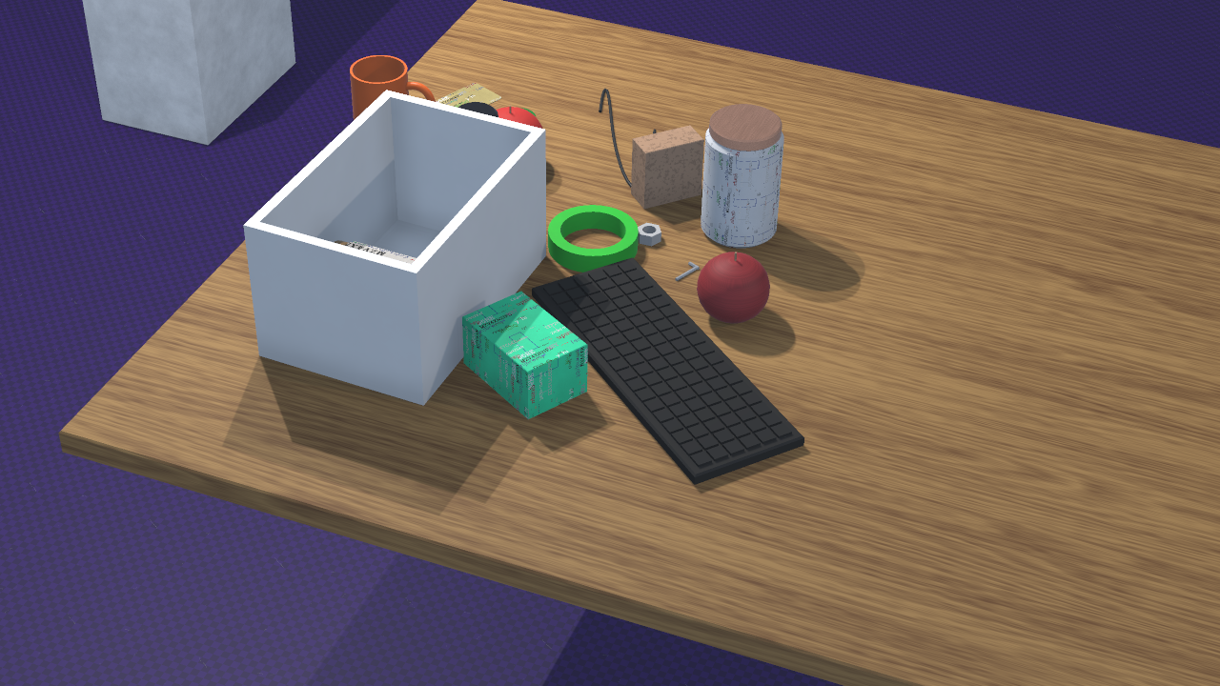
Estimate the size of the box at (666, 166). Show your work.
Real size ≈ 8.7 cm
Opposite edges: (631, 175), (702, 158)
Size in the image = √((702 − 631)² + (175 − 158)²) = 73 px
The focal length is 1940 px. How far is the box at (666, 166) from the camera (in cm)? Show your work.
Depth = focal length × real size / size in the image = 1940 × 8.7 / 73 = 231.2 cm
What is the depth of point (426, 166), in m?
2.225
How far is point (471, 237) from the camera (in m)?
2.025
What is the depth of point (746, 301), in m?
2.102
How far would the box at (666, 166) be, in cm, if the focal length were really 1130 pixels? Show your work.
Depth = focal length × real size / size in the image = 1130 × 8.7 / 73 = 134.7 cm
